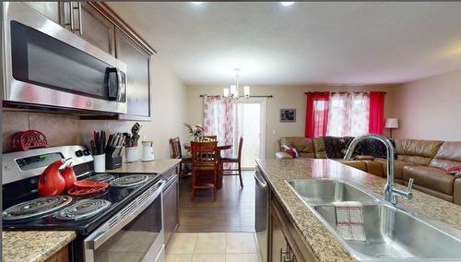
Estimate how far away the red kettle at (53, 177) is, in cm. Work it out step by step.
Edges: (56, 160), (56, 195)
Physical size ~ 19.4 cm
Size in pixels = 195 - 160 = 35 px
Focal length ~ 220 px
Depth = focal length * physical size / size in pixels = 220 * 19.4 / 35 = 121.9 cm
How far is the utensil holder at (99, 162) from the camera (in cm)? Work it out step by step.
Edges: (99, 154), (100, 172)
Physical size ~ 14.7 cm
Size in pixels = sqrt((100 - 99)**2 + (172 - 154)**2) = 18 px
Depth = focal length * physical size / size in pixels = 220 * 14.7 / 18 = 179.7 cm
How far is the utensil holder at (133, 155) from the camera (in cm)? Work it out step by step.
Edges: (132, 146), (132, 162)
Physical size ~ 16.4 cm
Size in pixels = 162 - 146 = 16 px
Depth = focal length * physical size / size in pixels = 220 * 16.4 / 16 = 225.5 cm
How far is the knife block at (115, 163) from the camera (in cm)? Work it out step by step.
Edges: (106, 162), (122, 162)
Physical size ~ 14.2 cm
Size in pixels = 122 - 106 = 16 px
Depth = focal length * physical size / size in pixels = 220 * 14.2 / 16 = 195.2 cm
